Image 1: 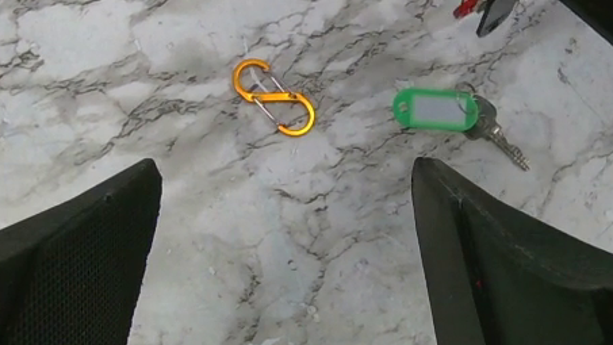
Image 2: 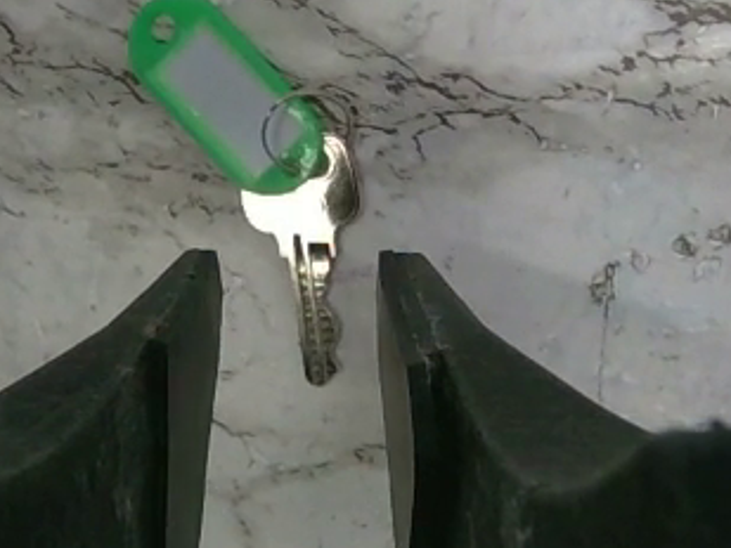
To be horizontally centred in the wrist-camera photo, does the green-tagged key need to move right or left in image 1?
left
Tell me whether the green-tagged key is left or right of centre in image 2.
left
